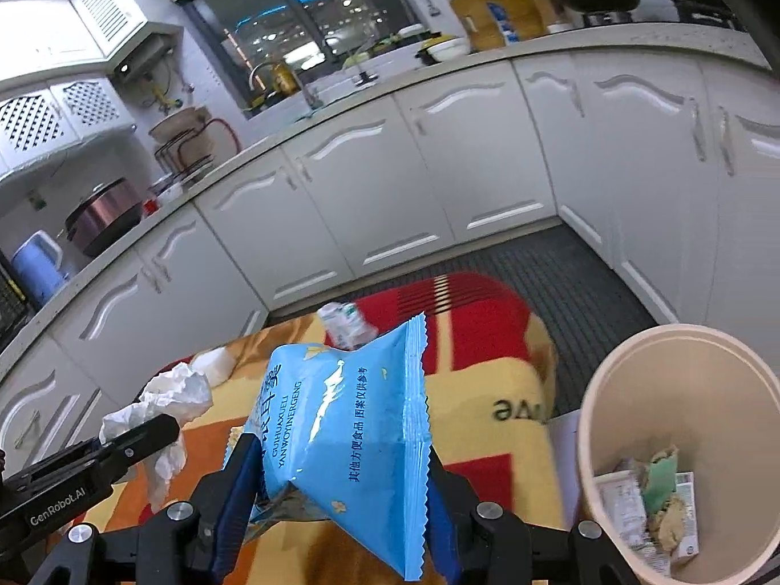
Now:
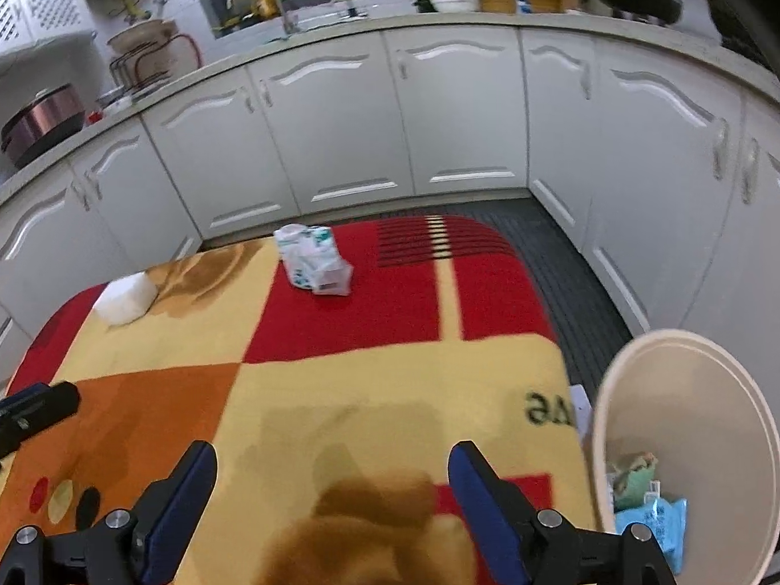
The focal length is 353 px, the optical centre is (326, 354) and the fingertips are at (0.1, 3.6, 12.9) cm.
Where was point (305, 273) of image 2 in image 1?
[343, 338]
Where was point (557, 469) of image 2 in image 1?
[517, 457]
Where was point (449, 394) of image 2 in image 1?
[437, 410]
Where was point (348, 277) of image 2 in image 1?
[374, 336]
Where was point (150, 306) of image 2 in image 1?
[232, 373]
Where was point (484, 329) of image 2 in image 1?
[469, 360]
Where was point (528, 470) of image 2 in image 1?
[489, 459]
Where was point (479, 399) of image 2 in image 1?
[459, 410]
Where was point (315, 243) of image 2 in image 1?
[345, 316]
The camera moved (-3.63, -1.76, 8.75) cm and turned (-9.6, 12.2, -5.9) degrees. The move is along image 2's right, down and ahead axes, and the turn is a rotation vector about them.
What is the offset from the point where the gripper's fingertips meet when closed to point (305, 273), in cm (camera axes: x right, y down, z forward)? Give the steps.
Match in image 1: (343, 338)
Lens distortion: small
With the camera's turn undone = (343, 338) rotated by (9.6, -12.2, 5.9) degrees = (272, 275)
Shift in x = 272 - 305 = -33 px
Pixels from centre = 272 - 326 = -54 px
Depth = (focal length * move right - pixels from centre * move ahead) / shift = (353 * (-3.63) - (-54) * 8.75) / (-33) = (-1281.39 - (-472.5)) / (-33) = -808.89 / (-33) = 24.5 cm
Right of the camera = (x - centre x) * depth / focal length = (305 - 326) * 24.5 / 353 = -1.5 cm
Down from the camera = (y - centre y) * depth / focal length = (273 - 354) * 24.5 / 353 = -5.6 cm
Offset = (right, down, depth) - fingertips = (-1.5, -5.6, 24.5) - (0.1, 3.6, 12.9) = (-1.6, -9.2, 11.6) cm
Would closing now pinch that exact spot? no
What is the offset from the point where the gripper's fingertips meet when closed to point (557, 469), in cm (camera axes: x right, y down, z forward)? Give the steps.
Match in image 1: (517, 457)
Lens distortion: too large to triangulate
Depth by eye ≈ 13.0 cm
Right of the camera ≈ 10.6 cm
Down from the camera ≈ 5.3 cm
Offset = (right, down, depth) - fingertips = (10.6, 5.3, 13.0) - (0.1, 3.6, 12.9) = (10.5, 1.7, 0.1) cm
Would closing now pinch that exact spot? no
